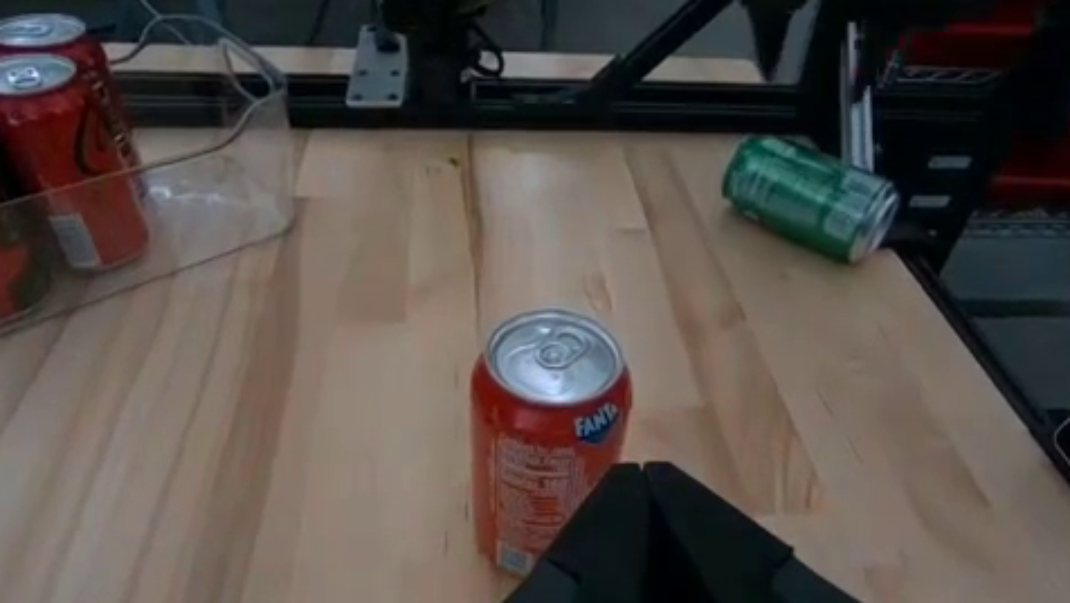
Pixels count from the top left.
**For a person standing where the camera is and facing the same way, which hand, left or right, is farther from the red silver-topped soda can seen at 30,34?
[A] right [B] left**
A

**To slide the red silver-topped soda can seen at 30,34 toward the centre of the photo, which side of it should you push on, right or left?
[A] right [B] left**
B

